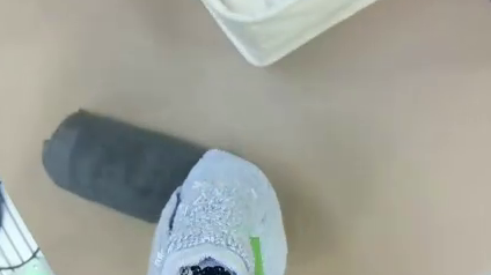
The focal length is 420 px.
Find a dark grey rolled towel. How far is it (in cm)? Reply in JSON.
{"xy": [115, 165], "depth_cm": 37.8}
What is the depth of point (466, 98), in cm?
38.0
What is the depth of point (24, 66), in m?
0.47
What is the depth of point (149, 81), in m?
0.44
